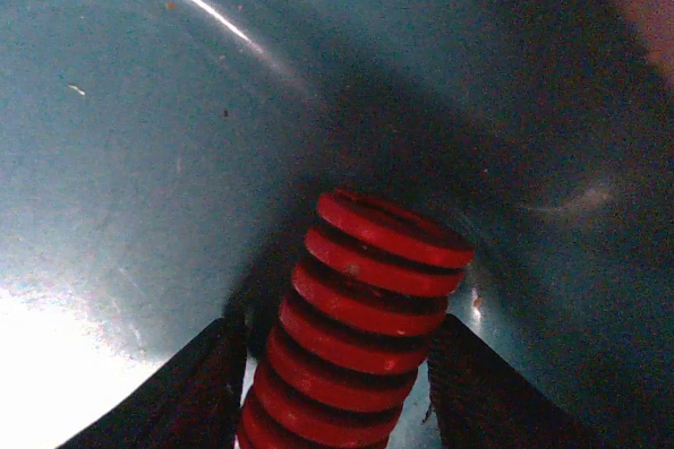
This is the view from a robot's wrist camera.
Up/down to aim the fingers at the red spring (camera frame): up
